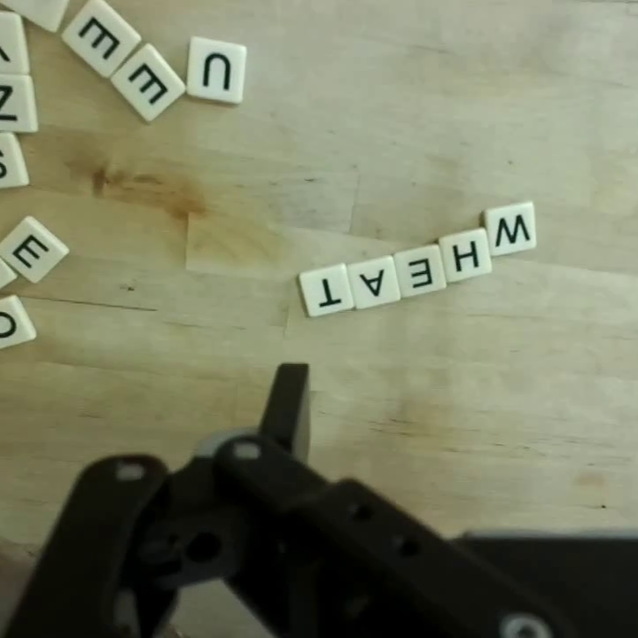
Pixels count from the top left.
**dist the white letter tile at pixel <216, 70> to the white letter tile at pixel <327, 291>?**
8.8 cm

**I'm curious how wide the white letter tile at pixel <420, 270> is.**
1.8 cm

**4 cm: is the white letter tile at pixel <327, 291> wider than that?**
no

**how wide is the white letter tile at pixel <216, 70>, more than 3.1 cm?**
no

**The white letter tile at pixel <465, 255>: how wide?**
1.9 cm

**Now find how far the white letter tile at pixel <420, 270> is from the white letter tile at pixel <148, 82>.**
11.7 cm

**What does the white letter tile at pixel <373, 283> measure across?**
1.8 cm

